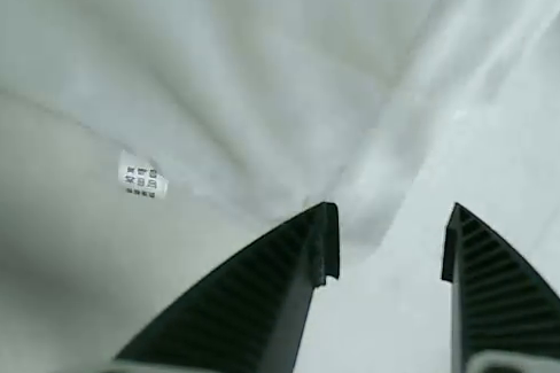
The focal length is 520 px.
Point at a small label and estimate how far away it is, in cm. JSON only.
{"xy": [140, 180], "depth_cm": 18.2}
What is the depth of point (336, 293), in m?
0.198
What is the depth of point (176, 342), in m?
0.085
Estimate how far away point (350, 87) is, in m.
0.170
